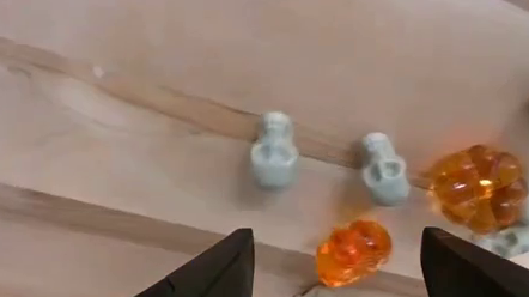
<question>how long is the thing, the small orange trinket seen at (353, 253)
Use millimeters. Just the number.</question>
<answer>23</answer>
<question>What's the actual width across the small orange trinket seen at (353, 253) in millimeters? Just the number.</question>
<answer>16</answer>
